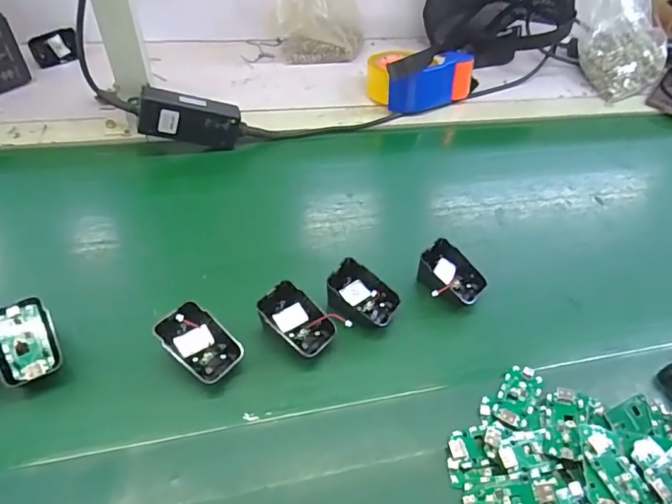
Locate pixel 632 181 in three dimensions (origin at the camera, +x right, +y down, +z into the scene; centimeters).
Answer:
(41.4, -9.8, 65.2)

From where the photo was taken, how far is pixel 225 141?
2.067 feet

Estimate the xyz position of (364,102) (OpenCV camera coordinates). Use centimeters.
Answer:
(4.5, -22.9, 74.0)

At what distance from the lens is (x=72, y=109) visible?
0.68 meters

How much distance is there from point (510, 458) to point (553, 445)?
0.128 ft

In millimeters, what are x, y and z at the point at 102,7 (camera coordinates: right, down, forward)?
(-256, -269, 552)

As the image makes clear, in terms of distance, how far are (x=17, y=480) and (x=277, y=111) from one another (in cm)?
53.2

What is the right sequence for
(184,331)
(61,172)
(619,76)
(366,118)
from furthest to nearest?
(619,76) > (366,118) > (61,172) > (184,331)

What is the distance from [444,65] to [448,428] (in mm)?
526

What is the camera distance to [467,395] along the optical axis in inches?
16.37

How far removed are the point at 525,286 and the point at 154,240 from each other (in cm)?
49.6

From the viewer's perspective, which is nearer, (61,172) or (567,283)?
(567,283)

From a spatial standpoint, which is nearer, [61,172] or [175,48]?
[61,172]

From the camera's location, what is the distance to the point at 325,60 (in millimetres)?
829

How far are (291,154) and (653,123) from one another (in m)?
0.62

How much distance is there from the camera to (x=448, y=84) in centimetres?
71.8

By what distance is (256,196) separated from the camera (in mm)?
770

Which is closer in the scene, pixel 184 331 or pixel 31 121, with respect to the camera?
pixel 184 331

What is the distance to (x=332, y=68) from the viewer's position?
0.81 metres

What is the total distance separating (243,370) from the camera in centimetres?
44.3

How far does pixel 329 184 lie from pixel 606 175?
0.41 m

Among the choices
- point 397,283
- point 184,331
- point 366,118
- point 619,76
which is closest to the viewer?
point 184,331

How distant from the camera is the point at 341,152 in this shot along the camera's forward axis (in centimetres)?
76.9
